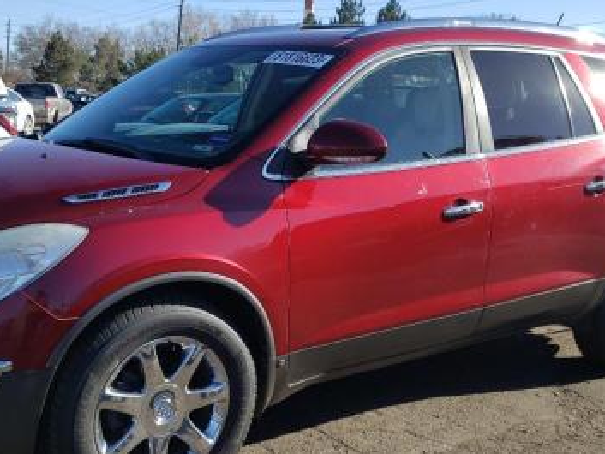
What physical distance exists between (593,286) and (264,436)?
2.06 metres

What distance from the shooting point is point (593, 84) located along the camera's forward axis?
4.95 metres

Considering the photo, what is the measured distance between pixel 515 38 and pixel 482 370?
191 centimetres

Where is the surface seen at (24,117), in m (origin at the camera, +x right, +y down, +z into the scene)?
(-2.39, -0.95, 7.35)

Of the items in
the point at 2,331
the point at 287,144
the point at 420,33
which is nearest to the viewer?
the point at 2,331

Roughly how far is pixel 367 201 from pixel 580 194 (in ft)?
4.86

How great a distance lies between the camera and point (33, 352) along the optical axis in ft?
9.11

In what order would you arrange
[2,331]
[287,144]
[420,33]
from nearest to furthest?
[2,331]
[287,144]
[420,33]

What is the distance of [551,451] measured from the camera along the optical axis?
13.3ft

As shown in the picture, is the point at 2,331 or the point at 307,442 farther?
the point at 307,442

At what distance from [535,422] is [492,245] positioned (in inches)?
37.4

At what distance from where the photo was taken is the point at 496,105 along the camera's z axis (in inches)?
172

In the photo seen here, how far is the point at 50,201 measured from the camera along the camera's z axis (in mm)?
2997

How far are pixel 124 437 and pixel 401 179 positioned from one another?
1.65m

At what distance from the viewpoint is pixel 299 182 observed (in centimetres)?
351

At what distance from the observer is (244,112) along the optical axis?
3.75m

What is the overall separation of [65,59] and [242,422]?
69.1m

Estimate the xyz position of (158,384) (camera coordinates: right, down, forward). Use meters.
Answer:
(-0.53, 0.58, 3.13)

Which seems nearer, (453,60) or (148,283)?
(148,283)

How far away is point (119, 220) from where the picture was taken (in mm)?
3037

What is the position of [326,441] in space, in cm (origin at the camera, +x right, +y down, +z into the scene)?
(11, 99, 399)

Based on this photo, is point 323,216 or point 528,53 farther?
point 528,53

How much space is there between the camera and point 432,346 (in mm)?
4168
